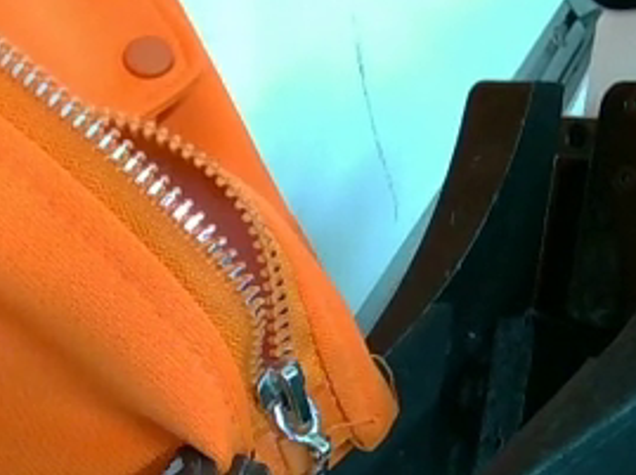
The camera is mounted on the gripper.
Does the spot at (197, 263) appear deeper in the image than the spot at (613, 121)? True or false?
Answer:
false
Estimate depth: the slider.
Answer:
about 0.158 m
